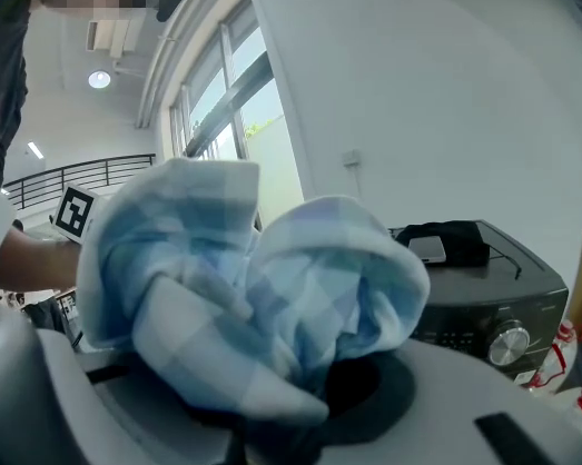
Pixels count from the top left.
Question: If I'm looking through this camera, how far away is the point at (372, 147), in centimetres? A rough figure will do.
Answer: 80 cm

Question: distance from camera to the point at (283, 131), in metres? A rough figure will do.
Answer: 1.51 m

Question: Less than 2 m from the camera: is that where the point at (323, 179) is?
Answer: yes

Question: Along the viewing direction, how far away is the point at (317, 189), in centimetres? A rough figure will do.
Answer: 108 cm

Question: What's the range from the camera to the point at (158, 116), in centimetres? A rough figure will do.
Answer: 321 cm

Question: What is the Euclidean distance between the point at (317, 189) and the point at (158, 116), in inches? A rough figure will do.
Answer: 198 in

